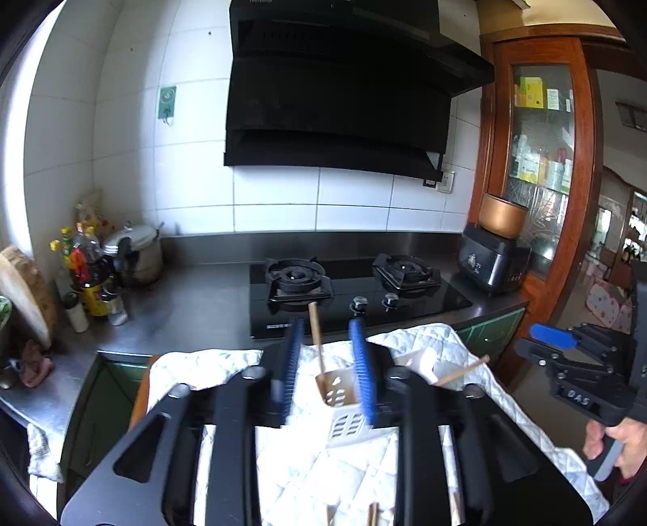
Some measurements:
1. What distance separates the point at (178, 256) from the point at (487, 260) (m)?
1.216
2. What's the range from the camera to the point at (487, 260) (m)?
0.831
3. Need depth of the point at (306, 152) from the camera. Use m.
0.815
4. Could you estimate how far the point at (388, 459) is from the camera (m)?
0.296
5. Given 0.6 meters, is the point at (178, 256) nearer the camera than that? (Y/N)
N
6. Which of the point at (368, 204) and the point at (292, 373) is the camera farther from?
point at (368, 204)
